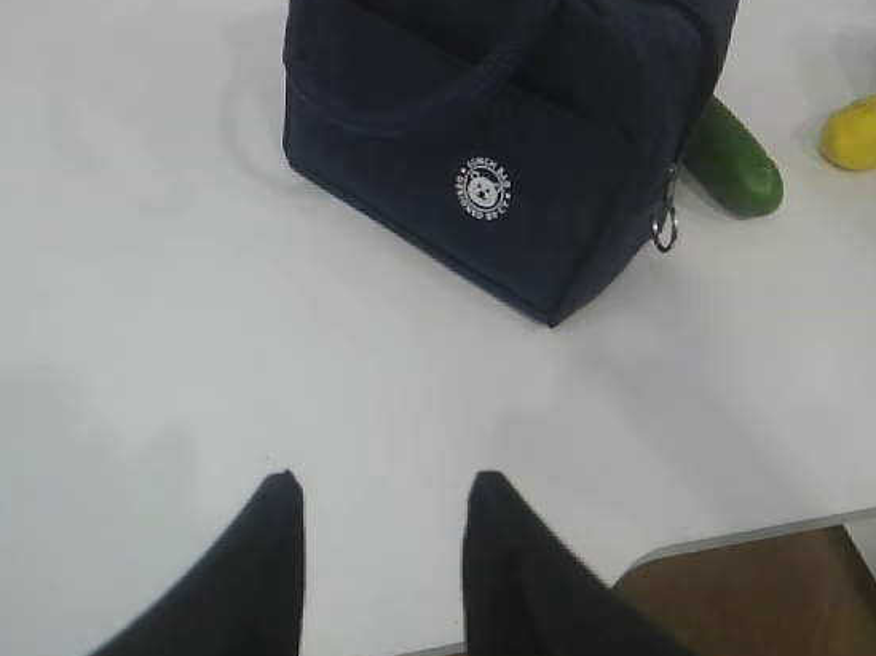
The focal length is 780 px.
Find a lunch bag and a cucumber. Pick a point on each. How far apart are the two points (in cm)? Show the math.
Lunch bag: pixel (501, 112), depth: about 37.4 cm
Cucumber: pixel (725, 155), depth: about 50.2 cm
Gap across the image: about 16.3 cm
Depth gap = 50.2 - 37.4 = 12.8 cm
Straight-line distance = sqrt(gap across the image^2 + depth gap^2) = sqrt(16.3^2 + 12.8^2) = 20.7 cm
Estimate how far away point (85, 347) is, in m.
0.428
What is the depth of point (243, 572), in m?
0.088
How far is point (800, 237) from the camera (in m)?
0.501
